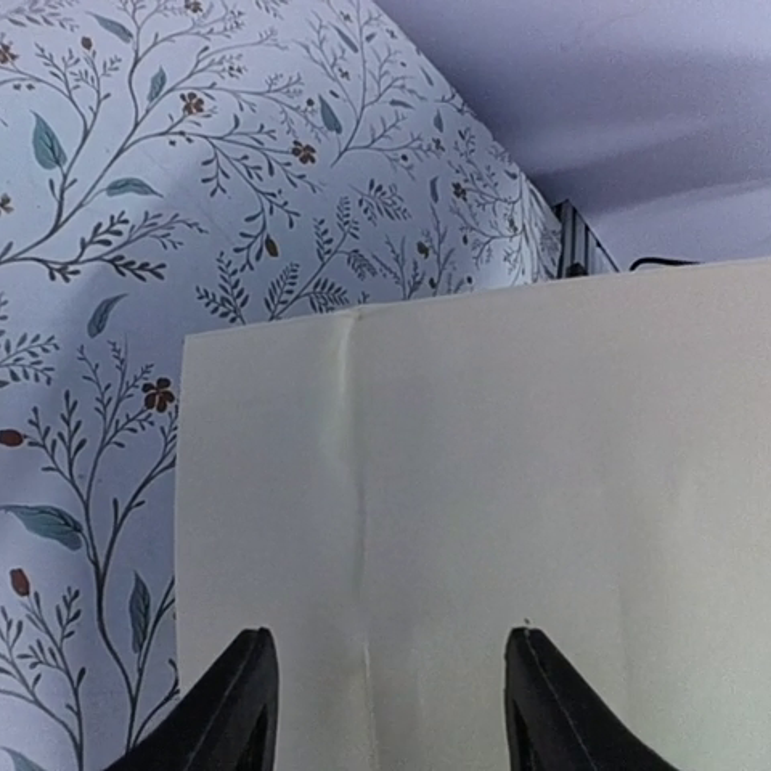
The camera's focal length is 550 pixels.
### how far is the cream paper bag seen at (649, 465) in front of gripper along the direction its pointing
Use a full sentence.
Only counting the approach direction, the cream paper bag seen at (649, 465) is forward of the fingertip plane by 2 cm.

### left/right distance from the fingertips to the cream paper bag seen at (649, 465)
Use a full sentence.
To be in line with the cream paper bag seen at (649, 465), the fingertips should slide 5 cm to the right.

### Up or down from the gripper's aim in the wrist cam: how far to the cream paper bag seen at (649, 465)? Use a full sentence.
In the gripper's own frame, the cream paper bag seen at (649, 465)'s up/down displacement from the approach line is 3 cm up.

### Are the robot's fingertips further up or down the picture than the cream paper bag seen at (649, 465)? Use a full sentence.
In the picture, the robot's fingertips appear further down.

